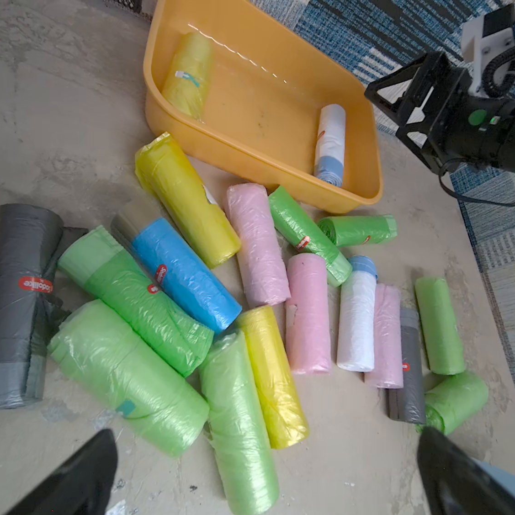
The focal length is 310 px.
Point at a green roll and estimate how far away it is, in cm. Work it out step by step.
Position in the image: (102, 355)
Edge pixels: (66, 320), (192, 442)
Size in the image = sqrt((192 - 66)**2 + (442 - 320)**2) = 175 px
Actual size ~ 13.2 cm
Distance = focal length * actual size / size in the image = 310 * 13.2 / 175 = 23.4 cm
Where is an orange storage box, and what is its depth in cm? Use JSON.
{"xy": [276, 81], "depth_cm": 50.5}
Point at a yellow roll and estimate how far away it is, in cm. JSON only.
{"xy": [166, 174], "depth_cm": 31.5}
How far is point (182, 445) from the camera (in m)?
0.245
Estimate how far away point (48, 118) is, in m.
0.313
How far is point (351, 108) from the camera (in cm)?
54.5
